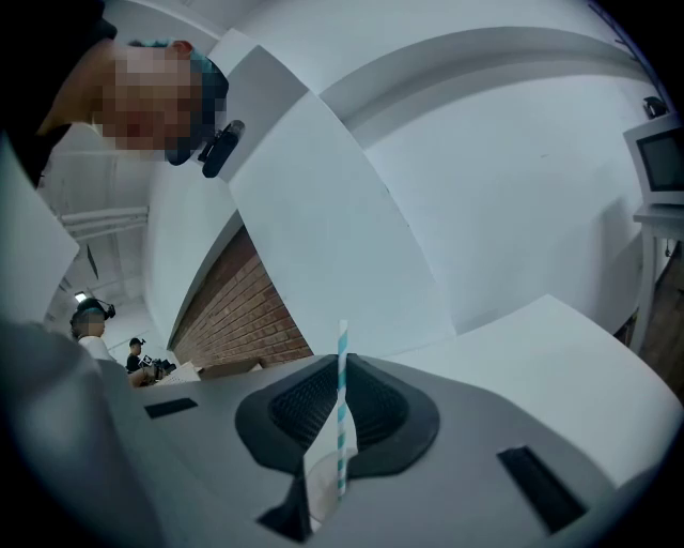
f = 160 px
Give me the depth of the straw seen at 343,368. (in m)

roughly 0.100 m

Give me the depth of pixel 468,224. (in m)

roughly 0.382 m

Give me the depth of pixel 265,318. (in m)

roughly 0.792 m

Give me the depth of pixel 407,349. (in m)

roughly 0.350 m

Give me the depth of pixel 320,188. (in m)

roughly 0.336 m

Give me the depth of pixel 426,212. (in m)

roughly 0.418 m

